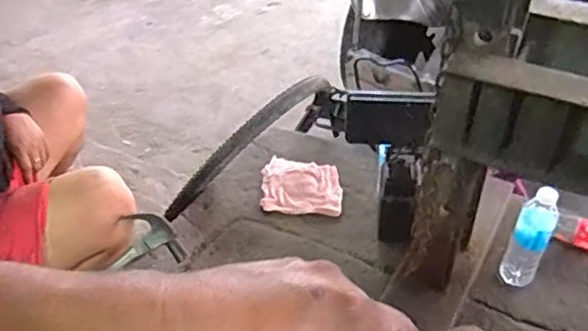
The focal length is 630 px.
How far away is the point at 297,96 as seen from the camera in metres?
1.456

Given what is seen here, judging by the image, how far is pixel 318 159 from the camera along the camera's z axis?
58.19 inches

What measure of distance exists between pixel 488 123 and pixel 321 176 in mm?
654

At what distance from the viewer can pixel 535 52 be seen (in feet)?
2.997

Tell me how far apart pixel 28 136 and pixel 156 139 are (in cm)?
179.7

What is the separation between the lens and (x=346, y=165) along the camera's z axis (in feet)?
4.732

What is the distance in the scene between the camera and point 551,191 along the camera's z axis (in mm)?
1092

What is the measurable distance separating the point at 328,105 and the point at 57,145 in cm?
73.9

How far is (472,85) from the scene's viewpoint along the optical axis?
773 mm

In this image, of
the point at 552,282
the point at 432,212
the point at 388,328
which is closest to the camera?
the point at 388,328

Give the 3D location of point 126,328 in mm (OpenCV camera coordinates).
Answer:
(-78, 76, 291)

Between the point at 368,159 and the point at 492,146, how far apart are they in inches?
24.02

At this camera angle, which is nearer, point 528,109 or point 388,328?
point 388,328

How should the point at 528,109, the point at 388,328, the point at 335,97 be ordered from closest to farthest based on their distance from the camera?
the point at 388,328
the point at 528,109
the point at 335,97

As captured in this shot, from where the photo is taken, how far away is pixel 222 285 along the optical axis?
31.8cm

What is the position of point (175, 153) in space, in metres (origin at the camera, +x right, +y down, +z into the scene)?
(-0.551, -0.058, 2.893)

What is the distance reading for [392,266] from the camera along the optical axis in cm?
121.7

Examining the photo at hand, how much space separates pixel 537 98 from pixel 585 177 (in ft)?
0.430

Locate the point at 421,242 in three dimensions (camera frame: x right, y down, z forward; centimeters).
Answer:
(20.3, 12.2, 99.9)

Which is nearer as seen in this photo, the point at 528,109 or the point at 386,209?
the point at 528,109

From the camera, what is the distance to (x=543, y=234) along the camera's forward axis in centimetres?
111.3

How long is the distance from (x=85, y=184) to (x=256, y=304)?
834 mm
